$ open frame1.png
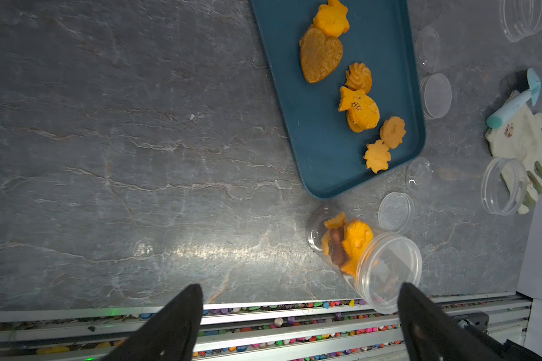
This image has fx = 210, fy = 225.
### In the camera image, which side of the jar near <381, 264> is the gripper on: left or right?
Left.

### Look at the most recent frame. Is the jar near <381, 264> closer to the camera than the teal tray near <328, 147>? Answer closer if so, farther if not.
Closer.

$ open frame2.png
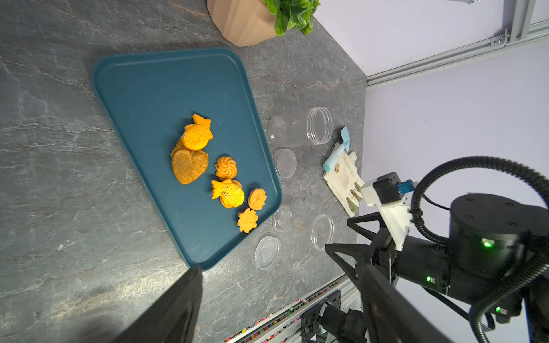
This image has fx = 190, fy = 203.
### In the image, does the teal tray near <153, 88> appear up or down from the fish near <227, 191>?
Up.

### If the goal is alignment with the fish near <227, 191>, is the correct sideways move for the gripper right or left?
Left.

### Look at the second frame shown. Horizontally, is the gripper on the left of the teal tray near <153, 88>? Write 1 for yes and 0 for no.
0

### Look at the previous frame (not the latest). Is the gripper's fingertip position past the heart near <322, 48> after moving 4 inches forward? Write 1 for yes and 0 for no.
0

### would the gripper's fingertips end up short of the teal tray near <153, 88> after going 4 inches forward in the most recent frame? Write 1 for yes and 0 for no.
1

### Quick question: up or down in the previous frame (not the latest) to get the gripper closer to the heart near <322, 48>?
Up.

